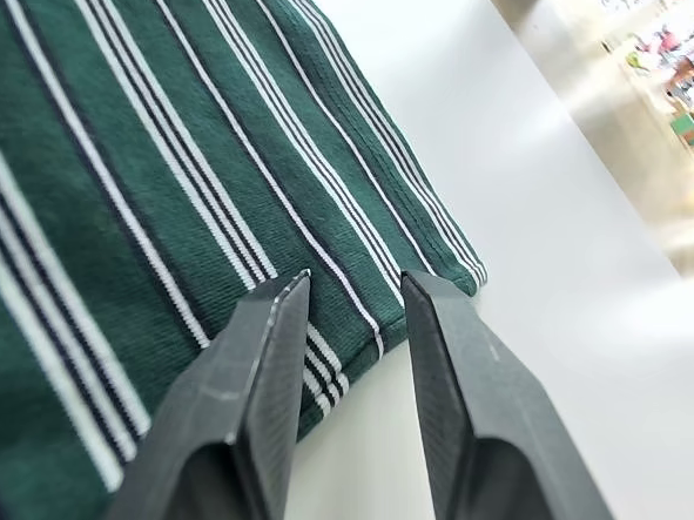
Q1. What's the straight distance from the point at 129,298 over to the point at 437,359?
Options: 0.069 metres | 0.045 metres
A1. 0.069 metres

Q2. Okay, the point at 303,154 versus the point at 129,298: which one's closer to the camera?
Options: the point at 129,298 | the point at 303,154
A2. the point at 129,298

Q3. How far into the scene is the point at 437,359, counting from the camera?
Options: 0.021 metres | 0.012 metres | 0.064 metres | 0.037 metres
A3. 0.064 metres

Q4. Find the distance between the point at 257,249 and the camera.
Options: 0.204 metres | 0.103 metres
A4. 0.103 metres

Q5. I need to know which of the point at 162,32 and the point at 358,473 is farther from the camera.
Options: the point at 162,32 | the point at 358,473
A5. the point at 162,32

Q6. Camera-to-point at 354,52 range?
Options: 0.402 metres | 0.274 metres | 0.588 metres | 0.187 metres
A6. 0.187 metres

